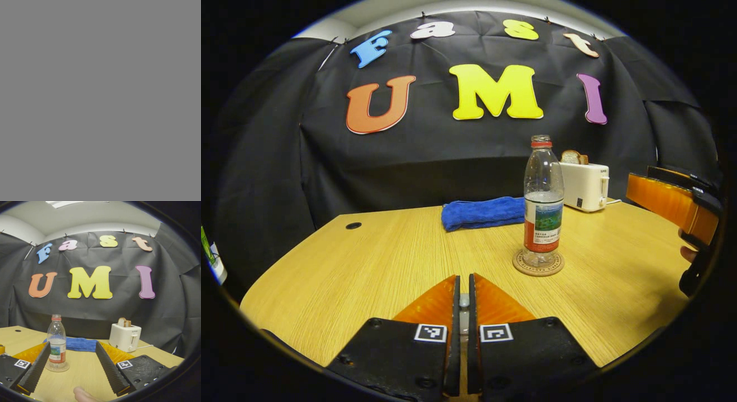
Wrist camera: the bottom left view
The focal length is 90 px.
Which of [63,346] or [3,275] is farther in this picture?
[3,275]

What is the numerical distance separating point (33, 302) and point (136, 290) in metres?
0.96

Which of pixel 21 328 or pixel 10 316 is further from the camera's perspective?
pixel 10 316

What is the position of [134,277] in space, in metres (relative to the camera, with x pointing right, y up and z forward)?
(0.296, 0.214, 0.686)

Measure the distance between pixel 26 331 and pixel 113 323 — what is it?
70.0 centimetres

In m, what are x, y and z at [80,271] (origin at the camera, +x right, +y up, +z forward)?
(-0.165, 0.310, 0.753)

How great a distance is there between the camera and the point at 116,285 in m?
0.70

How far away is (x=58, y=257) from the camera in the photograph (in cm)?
84.2

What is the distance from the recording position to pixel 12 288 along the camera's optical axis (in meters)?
0.78

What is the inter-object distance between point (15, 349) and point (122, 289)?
0.80m

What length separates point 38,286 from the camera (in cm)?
76.6

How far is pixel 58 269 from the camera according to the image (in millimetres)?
800

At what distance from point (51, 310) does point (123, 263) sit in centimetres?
81.1

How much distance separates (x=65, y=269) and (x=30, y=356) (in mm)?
885

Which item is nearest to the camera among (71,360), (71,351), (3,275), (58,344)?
(58,344)

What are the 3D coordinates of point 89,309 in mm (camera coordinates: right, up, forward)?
(-85, -71, 677)

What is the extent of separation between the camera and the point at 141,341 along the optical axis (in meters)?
0.58

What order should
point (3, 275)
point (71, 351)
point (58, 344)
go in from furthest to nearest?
point (3, 275) > point (71, 351) > point (58, 344)

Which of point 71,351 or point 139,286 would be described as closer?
point 71,351

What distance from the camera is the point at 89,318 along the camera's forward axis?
0.66m

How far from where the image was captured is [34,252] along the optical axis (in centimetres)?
96.2

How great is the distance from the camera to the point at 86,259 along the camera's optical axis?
0.79 m

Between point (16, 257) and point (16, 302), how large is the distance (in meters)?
0.89
